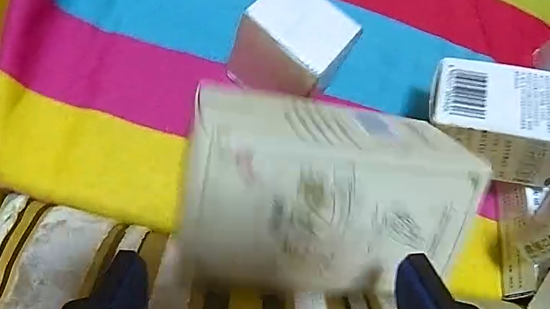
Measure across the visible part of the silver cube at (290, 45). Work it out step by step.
Physical size ~ 4.1 cm
Opposite edges: (243, 13), (332, 74)
Apparent size = sqrt((332 - 243)**2 + (74 - 13)**2) = 108 px
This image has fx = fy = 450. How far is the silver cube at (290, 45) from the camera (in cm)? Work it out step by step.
Depth = focal length * physical size / apparent size = 450 * 4.1 / 108 = 17.1 cm
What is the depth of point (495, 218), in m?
0.21
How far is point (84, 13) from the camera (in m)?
0.19
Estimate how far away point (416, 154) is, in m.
0.13
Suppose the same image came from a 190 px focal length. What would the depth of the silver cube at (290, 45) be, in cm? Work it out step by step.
Depth = focal length * physical size / apparent size = 190 * 4.1 / 108 = 7.2 cm
